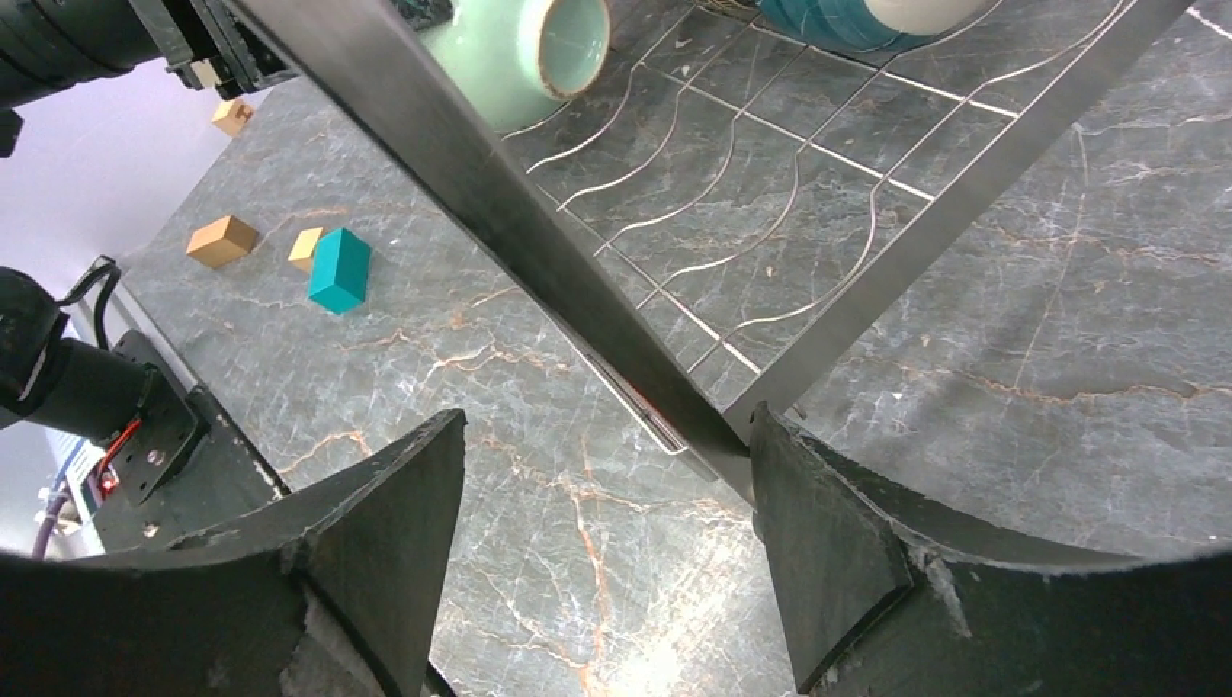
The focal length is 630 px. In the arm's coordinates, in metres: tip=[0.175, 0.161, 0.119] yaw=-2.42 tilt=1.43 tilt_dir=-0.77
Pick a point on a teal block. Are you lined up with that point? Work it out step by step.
Teal block: at (345, 253)
Going straight down, the gripper lands at: (744, 526)
Offset right in the picture ≈ -0.245 m
Offset up in the picture ≈ 0.202 m
Picture right, in the arm's axes = (cos(yaw), sin(yaw)) = (cos(-2.42), sin(-2.42)) = (-0.751, -0.661)
Picture up, in the arm's axes = (-sin(yaw), cos(yaw)) = (0.661, -0.751)
Move = offset right × picture right + offset up × picture up = -0.245 × (-0.751, -0.661) + 0.202 × (0.661, -0.751) = (0.318, 0.010) m
New position = tip + move = (0.175, 0.161) + (0.318, 0.010) = (0.493, 0.171) m
Distance to move = √(0.318² + 0.010²) = 0.318 m
Lined up (within 0.02 m)? 0.318 ≥ 0.02, so no
